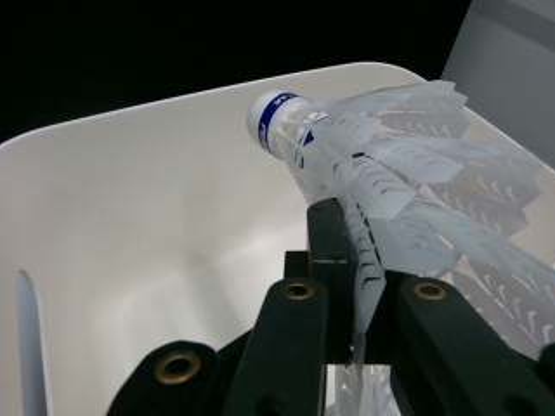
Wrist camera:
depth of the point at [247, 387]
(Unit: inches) Around 1.9 in.
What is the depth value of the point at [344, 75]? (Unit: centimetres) It's about 25.9 cm away.
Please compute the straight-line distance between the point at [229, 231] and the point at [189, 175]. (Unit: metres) Looks like 0.069 m.
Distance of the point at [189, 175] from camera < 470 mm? Yes
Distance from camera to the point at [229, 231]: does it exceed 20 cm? Yes
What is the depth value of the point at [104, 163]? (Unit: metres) It's roughly 0.225 m from the lens.
